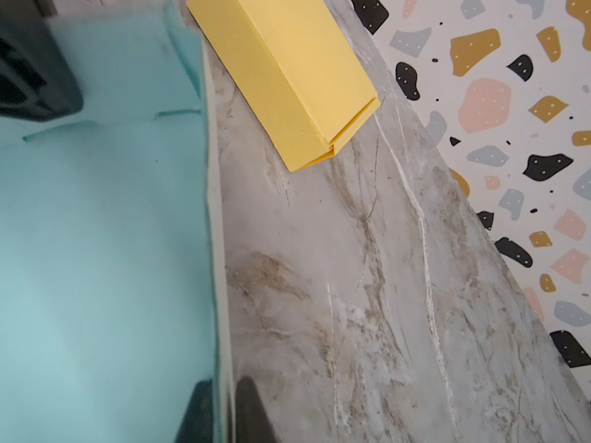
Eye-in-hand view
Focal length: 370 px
<question>What's the camera's distance to the spot at x=390, y=369 in cm?</question>
<answer>32</answer>
<question>Please tell me the depth of the spot at x=499, y=248 as seen from the camera. Use cm.</question>
<answer>56</answer>
<question>How far is the spot at x=257, y=405 from where the picture was taken in cm?</question>
<answer>9</answer>
<question>How far does the camera sit from the spot at x=369, y=133 in cm?</question>
<answer>40</answer>
